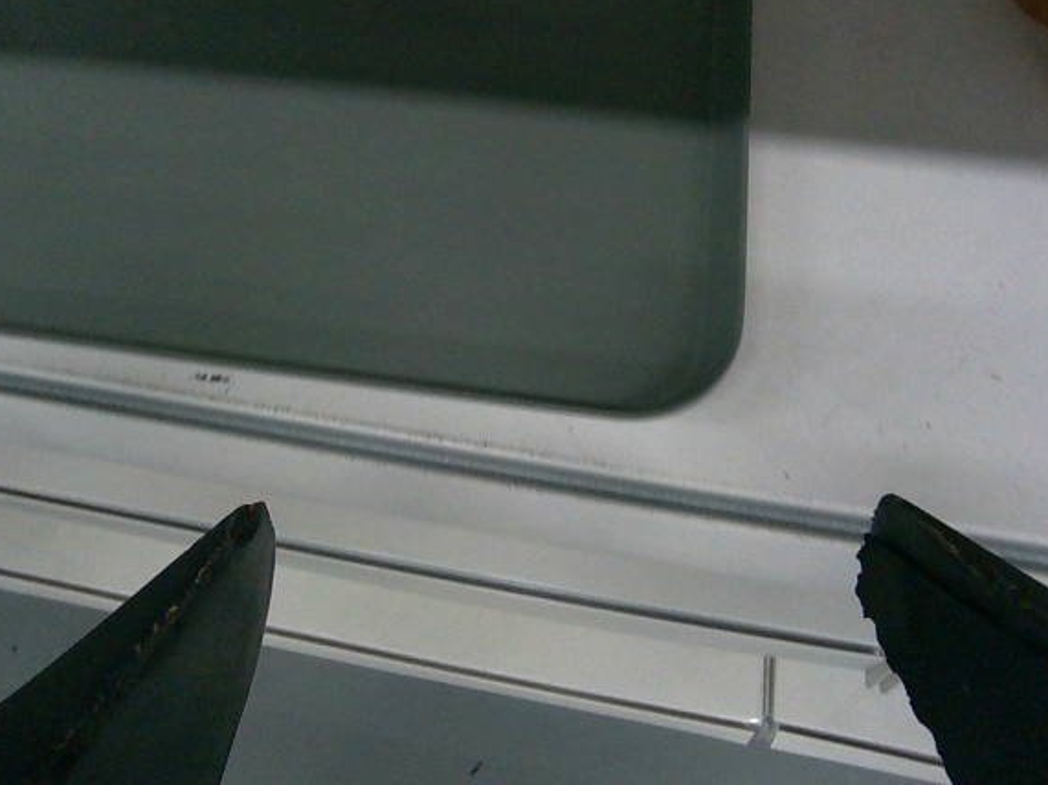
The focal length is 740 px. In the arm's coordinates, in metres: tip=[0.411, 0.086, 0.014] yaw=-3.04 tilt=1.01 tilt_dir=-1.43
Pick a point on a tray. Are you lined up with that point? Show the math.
Tray: at (314, 182)
Spot straight below the gripper: (549, 623)
Offset right in the picture ~ -0.079 m
Offset up in the picture ~ 0.146 m
Picture right, in the arm's axes = (cos(yaw), sin(yaw)) = (cos(-3.04), sin(-3.04)) = (-0.995, -0.101)
Picture up, in the arm's axes = (-sin(yaw), cos(yaw)) = (0.101, -0.995)
Move = offset right * picture right + offset up * picture up = -0.079 * (-0.995, -0.101) + 0.146 * (0.101, -0.995) = (0.093, -0.137) m
Goal = tip + move = (0.411, 0.086) + (0.093, -0.137) = (0.504, -0.051) m
Distance to move = sqrt(0.093**2 + (-0.137)**2) = 0.166 m
Lined up (within 0.02 m)? 0.166 >= 0.02, so no
